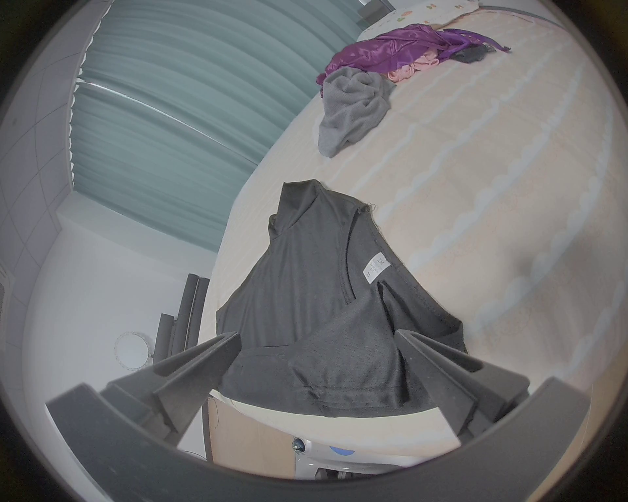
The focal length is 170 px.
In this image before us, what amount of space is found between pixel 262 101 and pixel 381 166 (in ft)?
4.70

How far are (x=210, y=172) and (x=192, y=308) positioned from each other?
5.575ft

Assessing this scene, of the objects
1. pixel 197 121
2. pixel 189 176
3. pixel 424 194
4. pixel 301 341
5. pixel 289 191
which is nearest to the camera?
pixel 424 194

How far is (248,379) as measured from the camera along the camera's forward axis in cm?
28.0

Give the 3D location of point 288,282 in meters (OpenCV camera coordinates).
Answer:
(-0.045, 0.054, 0.293)

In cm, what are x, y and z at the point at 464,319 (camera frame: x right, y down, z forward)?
(12.1, 5.5, 10.2)

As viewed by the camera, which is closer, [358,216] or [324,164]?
[358,216]

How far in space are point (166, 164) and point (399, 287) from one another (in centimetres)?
216.8

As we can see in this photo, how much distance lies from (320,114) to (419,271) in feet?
2.29

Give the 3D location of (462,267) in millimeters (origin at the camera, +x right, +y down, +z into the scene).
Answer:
(128, 14, 117)

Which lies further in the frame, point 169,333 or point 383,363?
point 169,333

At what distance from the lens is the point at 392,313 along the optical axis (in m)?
0.14

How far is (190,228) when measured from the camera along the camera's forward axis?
6.608 feet

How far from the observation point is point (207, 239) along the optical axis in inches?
87.64

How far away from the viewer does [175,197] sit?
161.5 cm

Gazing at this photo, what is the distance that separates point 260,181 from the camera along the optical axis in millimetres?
847

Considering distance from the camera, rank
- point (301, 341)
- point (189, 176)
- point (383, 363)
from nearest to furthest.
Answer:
point (383, 363), point (301, 341), point (189, 176)

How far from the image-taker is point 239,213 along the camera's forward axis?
3.165ft

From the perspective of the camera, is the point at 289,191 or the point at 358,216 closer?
the point at 358,216

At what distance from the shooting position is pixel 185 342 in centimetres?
159.9

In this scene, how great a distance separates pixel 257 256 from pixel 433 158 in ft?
1.44

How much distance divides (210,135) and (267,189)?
1189 mm

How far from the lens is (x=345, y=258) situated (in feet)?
0.71
